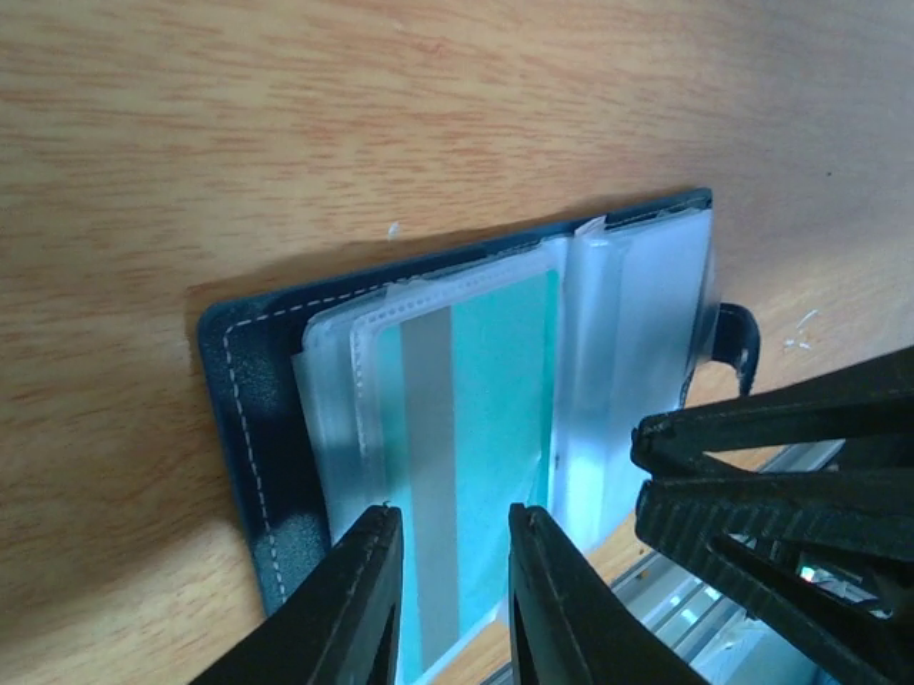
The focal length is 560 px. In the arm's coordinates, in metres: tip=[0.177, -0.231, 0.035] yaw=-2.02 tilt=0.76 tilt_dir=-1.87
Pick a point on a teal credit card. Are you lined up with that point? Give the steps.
Teal credit card: at (464, 370)
Going straight down, the gripper lands at: (401, 496)
Offset right in the picture ≈ 0.016 m
Offset up in the picture ≈ 0.021 m
Picture right, in the arm's axes = (cos(yaw), sin(yaw)) = (cos(-2.02), sin(-2.02)) = (-0.434, -0.901)
Picture up, in the arm's axes = (-sin(yaw), cos(yaw)) = (0.901, -0.434)
Move = offset right * picture right + offset up * picture up = 0.016 * (-0.434, -0.901) + 0.021 * (0.901, -0.434) = (0.012, -0.024) m
New position = tip + move = (0.177, -0.231) + (0.012, -0.024) = (0.189, -0.255) m
Length of the move = sqrt(0.012^2 + (-0.024)^2) = 0.027 m
Lined up (within 0.02 m)? 0.027 >= 0.02, so no
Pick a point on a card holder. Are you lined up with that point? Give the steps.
Card holder: at (249, 336)
Going straight down, the gripper lands at: (401, 496)
Offset right in the picture ≈ -0.021 m
Offset up in the picture ≈ 0.035 m
Picture right, in the arm's axes = (cos(yaw), sin(yaw)) = (cos(-2.02), sin(-2.02)) = (-0.434, -0.901)
Picture up, in the arm's axes = (-sin(yaw), cos(yaw)) = (0.901, -0.434)
Move = offset right * picture right + offset up * picture up = -0.021 * (-0.434, -0.901) + 0.035 * (0.901, -0.434) = (0.041, 0.004) m
New position = tip + move = (0.177, -0.231) + (0.041, 0.004) = (0.218, -0.227) m
Length of the move = sqrt(0.041^2 + 0.004^2) = 0.041 m
Lined up (within 0.02 m)? 0.041 >= 0.02, so no
